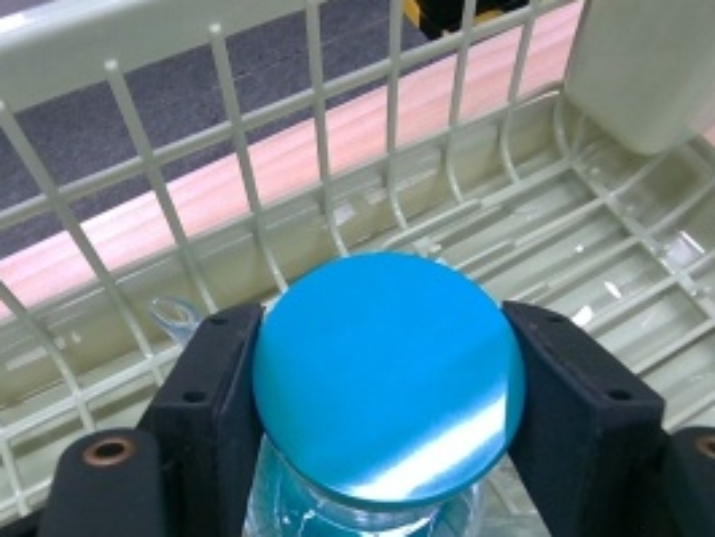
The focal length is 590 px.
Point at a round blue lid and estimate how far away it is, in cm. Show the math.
Pixel: (388, 374)
Endpoints: (254, 378), (522, 378)
Span in the image = 522 - 254 = 268 px
Actual span: about 3.6 cm
Depth = focal length * actual span / span in the image = 590 * 3.6 / 268 = 7.9 cm
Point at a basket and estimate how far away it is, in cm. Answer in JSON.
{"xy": [713, 248], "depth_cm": 24.9}
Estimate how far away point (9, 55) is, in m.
0.138
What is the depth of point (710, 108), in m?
0.209
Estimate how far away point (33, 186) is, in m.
1.068
